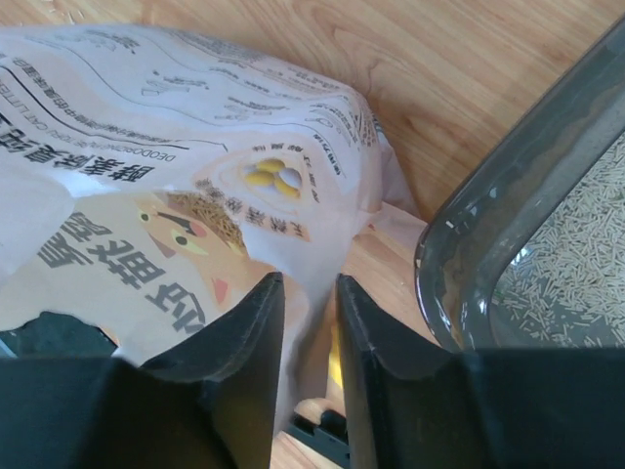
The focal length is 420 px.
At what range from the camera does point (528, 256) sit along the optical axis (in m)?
0.285

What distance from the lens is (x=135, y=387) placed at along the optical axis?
0.038 m

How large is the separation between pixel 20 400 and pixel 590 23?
32.3 cm

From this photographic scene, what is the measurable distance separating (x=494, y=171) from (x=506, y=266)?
2.41 inches

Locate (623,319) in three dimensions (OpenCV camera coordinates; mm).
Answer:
(203, 55, 271)

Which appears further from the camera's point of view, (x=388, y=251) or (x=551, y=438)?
(x=388, y=251)

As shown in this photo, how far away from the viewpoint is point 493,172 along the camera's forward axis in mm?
222

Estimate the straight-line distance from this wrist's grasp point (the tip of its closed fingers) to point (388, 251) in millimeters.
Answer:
184

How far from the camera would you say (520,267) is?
28.7 cm

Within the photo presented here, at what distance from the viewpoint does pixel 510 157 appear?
218 millimetres

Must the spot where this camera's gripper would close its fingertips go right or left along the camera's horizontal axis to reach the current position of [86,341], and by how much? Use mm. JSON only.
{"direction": "left", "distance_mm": 239}

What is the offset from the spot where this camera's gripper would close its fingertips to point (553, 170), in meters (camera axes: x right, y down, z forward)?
(0.111, -0.045, 0.032)

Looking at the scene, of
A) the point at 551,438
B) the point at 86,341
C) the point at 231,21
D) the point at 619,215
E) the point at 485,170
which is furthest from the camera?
the point at 86,341

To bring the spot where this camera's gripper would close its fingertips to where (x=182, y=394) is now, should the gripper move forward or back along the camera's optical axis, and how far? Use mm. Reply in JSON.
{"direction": "back", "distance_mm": 104}

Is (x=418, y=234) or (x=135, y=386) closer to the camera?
(x=135, y=386)

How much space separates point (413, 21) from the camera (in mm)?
284

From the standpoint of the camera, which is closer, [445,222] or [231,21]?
[445,222]

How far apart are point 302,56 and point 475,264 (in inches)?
8.26

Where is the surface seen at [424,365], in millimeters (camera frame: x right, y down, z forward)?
(19, 22, 71)

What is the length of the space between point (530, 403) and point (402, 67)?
29.5cm

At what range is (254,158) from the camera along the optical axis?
0.167m

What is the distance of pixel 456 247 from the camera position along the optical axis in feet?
0.726

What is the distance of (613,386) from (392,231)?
0.288m

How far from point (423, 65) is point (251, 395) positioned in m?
0.271

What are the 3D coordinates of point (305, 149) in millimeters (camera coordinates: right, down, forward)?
(-3, -36, 178)

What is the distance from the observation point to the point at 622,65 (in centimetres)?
18.7

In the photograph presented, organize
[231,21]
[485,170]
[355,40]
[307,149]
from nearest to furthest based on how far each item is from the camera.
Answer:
[307,149]
[485,170]
[355,40]
[231,21]
